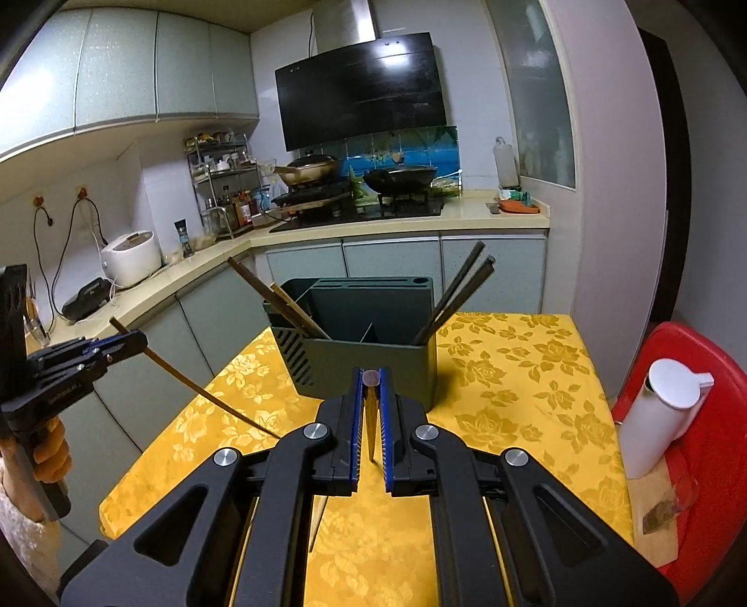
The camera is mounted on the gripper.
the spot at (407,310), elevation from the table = 13.3 centimeters.
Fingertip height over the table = 20.6 centimeters.
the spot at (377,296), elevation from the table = 15.2 centimeters.
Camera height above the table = 29.6 centimeters.
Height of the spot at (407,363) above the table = 8.9 centimeters.
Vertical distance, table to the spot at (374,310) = 13.2 centimeters.
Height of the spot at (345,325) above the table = 10.9 centimeters.
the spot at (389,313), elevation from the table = 12.8 centimeters.
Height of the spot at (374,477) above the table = 0.0 centimeters.
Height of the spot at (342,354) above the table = 9.4 centimeters.
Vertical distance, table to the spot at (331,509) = 0.0 centimeters.
